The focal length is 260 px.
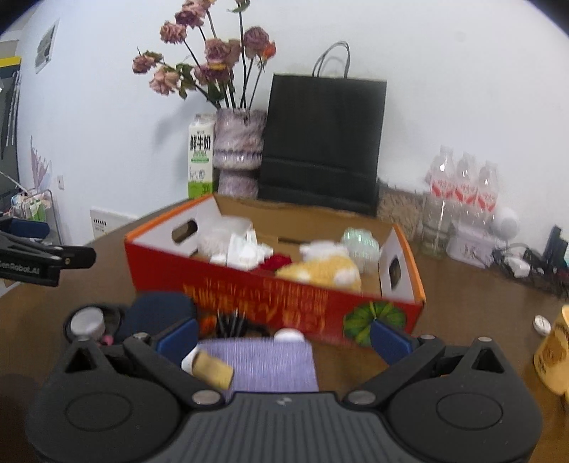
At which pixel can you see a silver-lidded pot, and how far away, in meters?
(87,322), 0.214 meters

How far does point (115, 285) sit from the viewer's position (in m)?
0.308

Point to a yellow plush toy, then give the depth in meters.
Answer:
(320, 272), 0.271 meters

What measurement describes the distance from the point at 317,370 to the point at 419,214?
1.388ft

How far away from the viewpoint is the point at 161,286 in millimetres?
283

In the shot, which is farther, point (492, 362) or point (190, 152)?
point (190, 152)

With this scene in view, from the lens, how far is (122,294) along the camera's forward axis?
0.961 feet

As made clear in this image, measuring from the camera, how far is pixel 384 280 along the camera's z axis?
0.349 metres

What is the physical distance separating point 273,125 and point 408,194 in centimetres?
32.4

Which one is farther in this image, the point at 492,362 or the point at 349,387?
the point at 349,387

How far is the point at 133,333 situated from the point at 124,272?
0.625 feet

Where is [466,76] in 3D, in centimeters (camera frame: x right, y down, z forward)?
(43.4, -43.6, 40.7)

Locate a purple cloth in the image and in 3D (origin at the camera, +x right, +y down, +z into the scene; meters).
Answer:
[270, 363], at (-0.012, 0.091, 0.216)

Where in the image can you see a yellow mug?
(555, 356)

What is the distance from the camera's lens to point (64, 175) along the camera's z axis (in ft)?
3.504

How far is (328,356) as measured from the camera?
243 millimetres

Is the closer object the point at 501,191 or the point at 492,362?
the point at 492,362

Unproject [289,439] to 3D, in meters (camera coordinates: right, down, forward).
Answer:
(0.001, 0.036, 0.043)

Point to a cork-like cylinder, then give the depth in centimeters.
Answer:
[213, 369], 19.3 centimeters

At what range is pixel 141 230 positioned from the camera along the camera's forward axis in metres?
0.298

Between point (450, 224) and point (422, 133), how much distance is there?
22.9 centimetres

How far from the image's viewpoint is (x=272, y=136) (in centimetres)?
54.1
